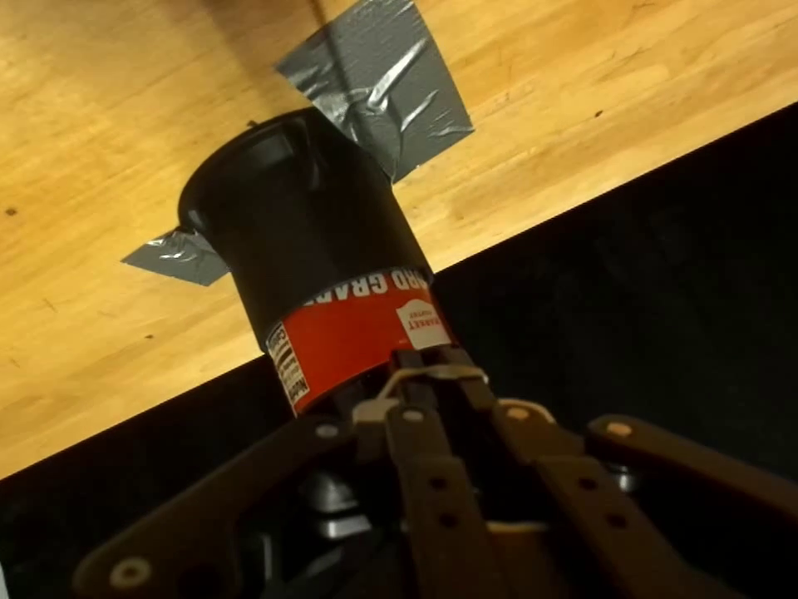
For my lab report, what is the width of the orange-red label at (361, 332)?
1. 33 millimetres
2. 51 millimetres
1
